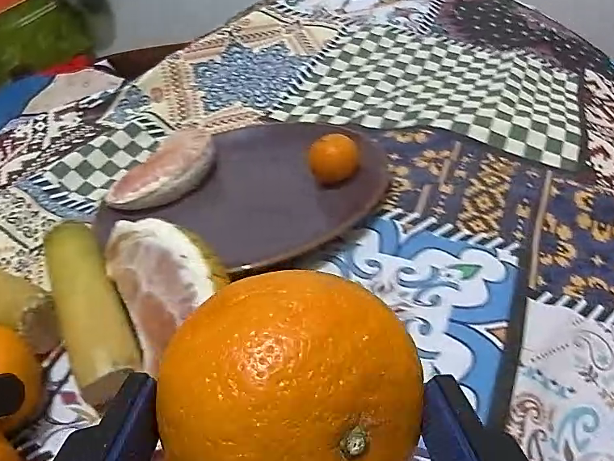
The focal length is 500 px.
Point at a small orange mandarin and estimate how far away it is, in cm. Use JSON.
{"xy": [334, 154], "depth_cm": 31.0}
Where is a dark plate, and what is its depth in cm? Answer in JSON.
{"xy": [258, 209], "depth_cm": 31.9}
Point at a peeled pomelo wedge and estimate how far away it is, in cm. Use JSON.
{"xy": [182, 162], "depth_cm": 34.3}
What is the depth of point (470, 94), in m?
0.398
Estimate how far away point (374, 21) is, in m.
0.515
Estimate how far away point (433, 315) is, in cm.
22.3
